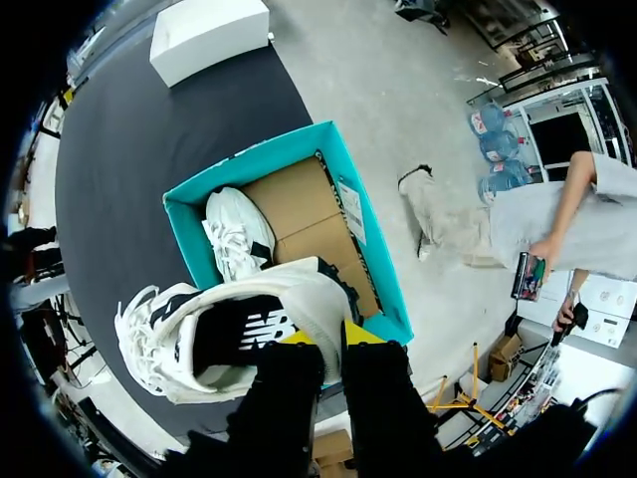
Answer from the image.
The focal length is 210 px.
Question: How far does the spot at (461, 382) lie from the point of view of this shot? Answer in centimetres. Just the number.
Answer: 170.9

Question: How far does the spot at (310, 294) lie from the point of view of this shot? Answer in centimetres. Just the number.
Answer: 11.3

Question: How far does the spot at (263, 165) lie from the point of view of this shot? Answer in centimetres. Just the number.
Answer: 33.8

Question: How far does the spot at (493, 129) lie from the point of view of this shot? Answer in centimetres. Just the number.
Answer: 131.9

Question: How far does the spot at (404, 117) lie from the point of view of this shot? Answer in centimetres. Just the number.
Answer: 132.8

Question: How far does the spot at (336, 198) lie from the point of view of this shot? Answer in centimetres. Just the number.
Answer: 42.5

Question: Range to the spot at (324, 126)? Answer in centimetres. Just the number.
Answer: 29.1

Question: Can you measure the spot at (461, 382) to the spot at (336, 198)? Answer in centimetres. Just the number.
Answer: 260.3

